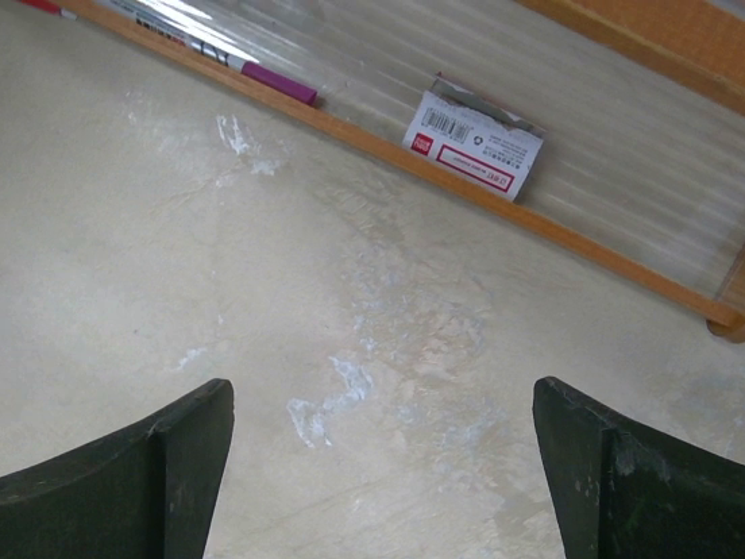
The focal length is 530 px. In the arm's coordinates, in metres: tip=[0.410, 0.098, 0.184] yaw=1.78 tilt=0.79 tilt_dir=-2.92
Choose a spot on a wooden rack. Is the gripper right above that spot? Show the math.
Wooden rack: pixel (688, 41)
Where the gripper would land: (389, 329)
Offset right in the picture ≈ 0.086 m
Offset up in the picture ≈ 0.096 m
Picture right, in the arm's axes = (cos(yaw), sin(yaw)) = (cos(1.78), sin(1.78)) = (-0.208, 0.978)
Picture up, in the arm's axes = (-sin(yaw), cos(yaw)) = (-0.978, -0.208)
Move = offset right × picture right + offset up × picture up = 0.086 × (-0.208, 0.978) + 0.096 × (-0.978, -0.208) = (-0.112, 0.064) m
Target = tip + move = (0.410, 0.098) + (-0.112, 0.064) = (0.298, 0.162) m
Distance to move = √((-0.112)² + 0.064²) = 0.129 m
Lined up (within 0.02 m)? 0.129 ≥ 0.02, so no
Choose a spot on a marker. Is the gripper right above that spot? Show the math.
Marker: pixel (178, 37)
Where the gripper would land: (389, 329)
Offset right in the picture ≈ -0.115 m
Offset up in the picture ≈ 0.162 m
Picture right, in the arm's axes = (cos(yaw), sin(yaw)) = (cos(1.78), sin(1.78)) = (-0.208, 0.978)
Picture up, in the arm's axes = (-sin(yaw), cos(yaw)) = (-0.978, -0.208)
Move = offset right × picture right + offset up × picture up = -0.115 × (-0.208, 0.978) + 0.162 × (-0.978, -0.208) = (-0.135, -0.146) m
Target = tip + move = (0.410, 0.098) + (-0.135, -0.146) = (0.275, -0.048) m
Distance to move = √((-0.135)² + (-0.146)²) = 0.199 m
Lined up (within 0.02 m)? 0.199 ≥ 0.02, so no
